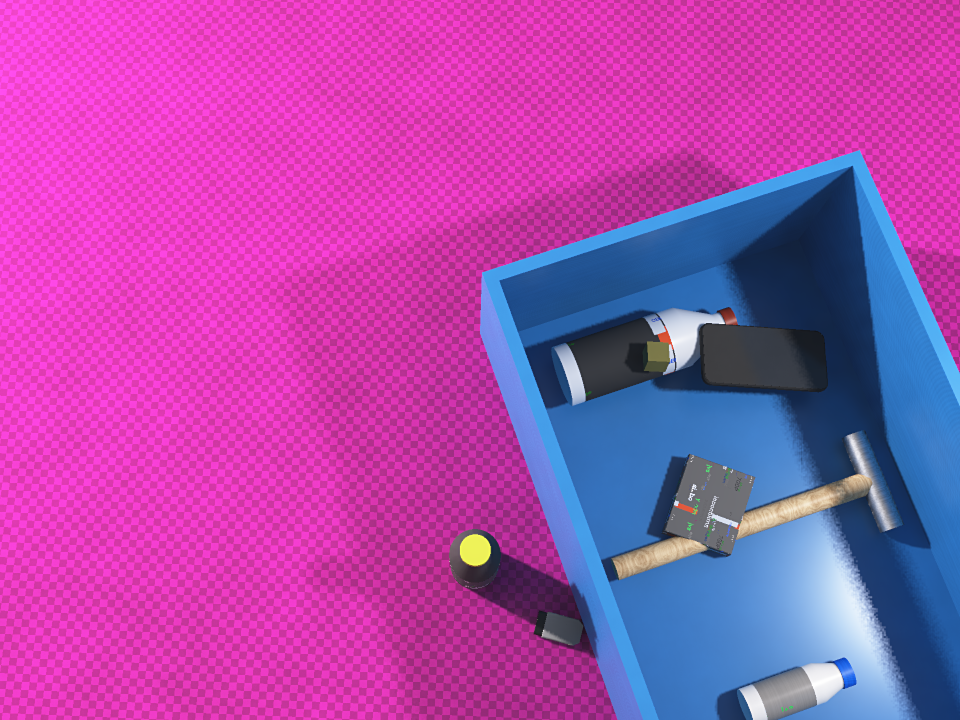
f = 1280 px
the cube at (656, 356) distance from viewpoint (metres):
1.4
the bottle at (795, 690) distance from viewpoint (metres):
1.3
pixel (732, 82) distance from viewpoint (metres):
1.5
